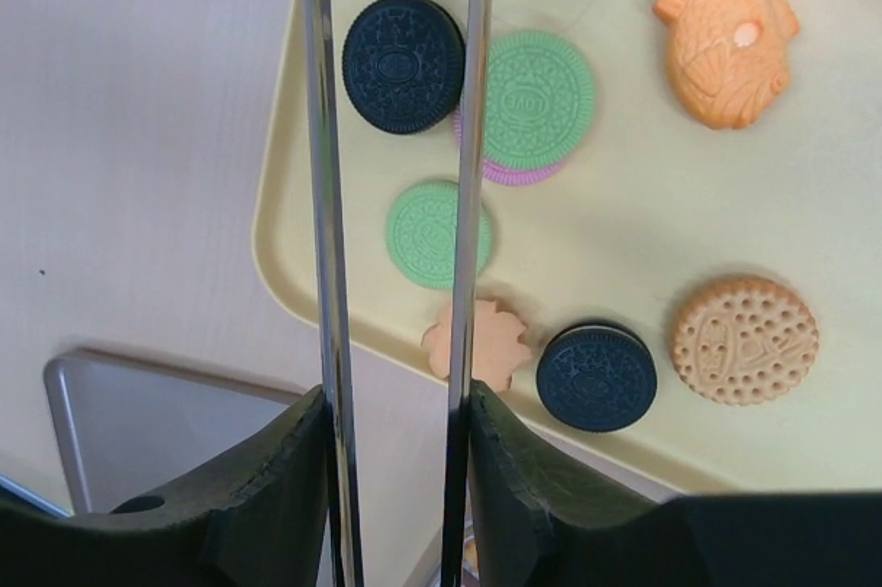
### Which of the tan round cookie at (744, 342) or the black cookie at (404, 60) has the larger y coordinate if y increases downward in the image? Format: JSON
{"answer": "the tan round cookie"}

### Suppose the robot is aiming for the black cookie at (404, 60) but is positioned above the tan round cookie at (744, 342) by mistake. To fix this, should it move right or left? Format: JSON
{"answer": "left"}

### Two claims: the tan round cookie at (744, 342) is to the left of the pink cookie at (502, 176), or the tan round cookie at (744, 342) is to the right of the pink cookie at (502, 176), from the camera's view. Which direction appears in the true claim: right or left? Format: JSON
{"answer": "right"}

